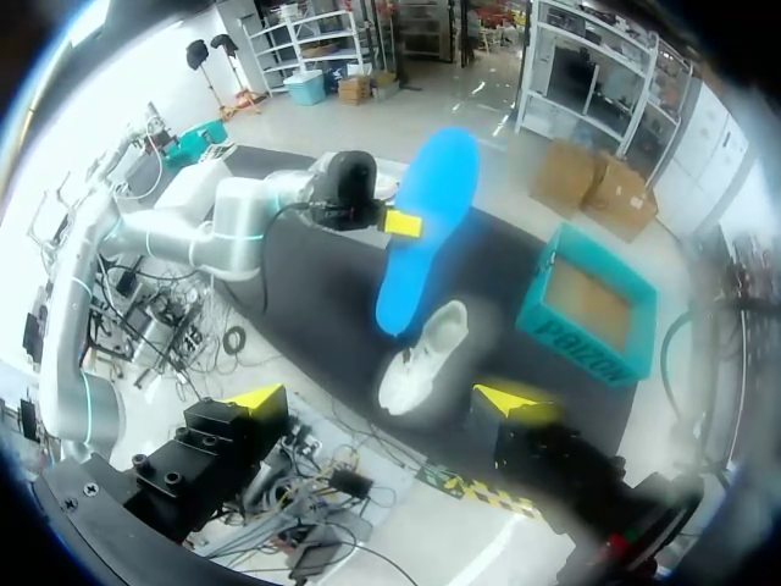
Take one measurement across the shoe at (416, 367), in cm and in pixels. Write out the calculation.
Real size ≈ 28.6 cm
Endpoints: (388, 412), (459, 300)
Size in the image = √((459 - 388)² + (412 - 300)²) = 133 px
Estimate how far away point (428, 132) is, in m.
2.248
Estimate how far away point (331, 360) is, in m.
0.633
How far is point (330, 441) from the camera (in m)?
1.114
